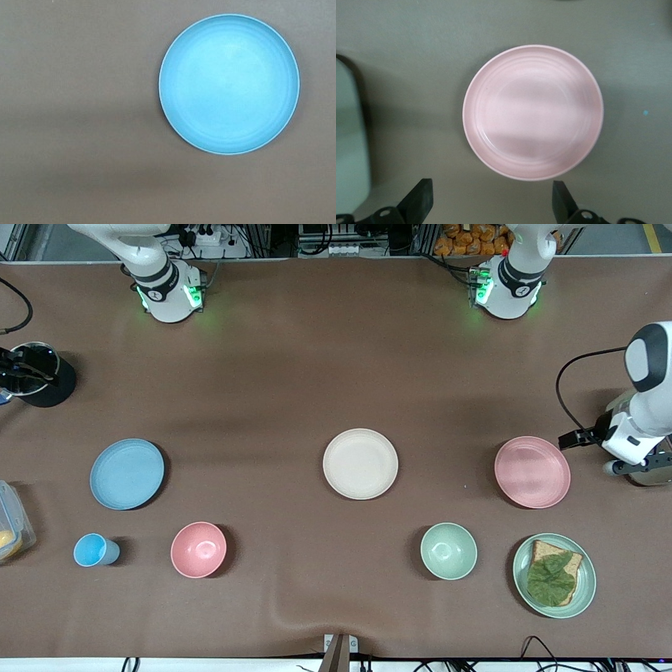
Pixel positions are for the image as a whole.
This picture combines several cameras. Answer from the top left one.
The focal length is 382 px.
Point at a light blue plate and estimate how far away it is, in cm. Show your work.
Position in the image: (230, 83)
Edges: (158, 84), (300, 84)
Apparent span = 300 - 158 = 142 px
Real span ≈ 20.4 cm
Depth = focal length * real span / apparent span = 382 * 20.4 / 142 = 54.9 cm
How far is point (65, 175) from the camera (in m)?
0.586
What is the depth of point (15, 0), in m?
0.534
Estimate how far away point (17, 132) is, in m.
0.572
